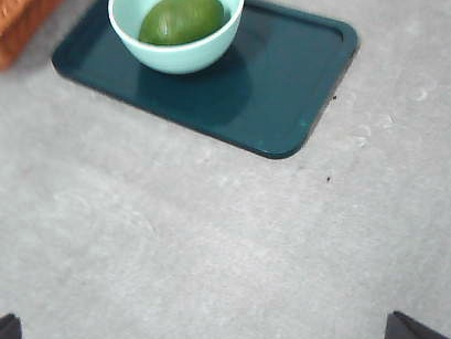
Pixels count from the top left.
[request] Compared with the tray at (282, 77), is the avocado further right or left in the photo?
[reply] left
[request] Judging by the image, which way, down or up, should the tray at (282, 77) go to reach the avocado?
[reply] up
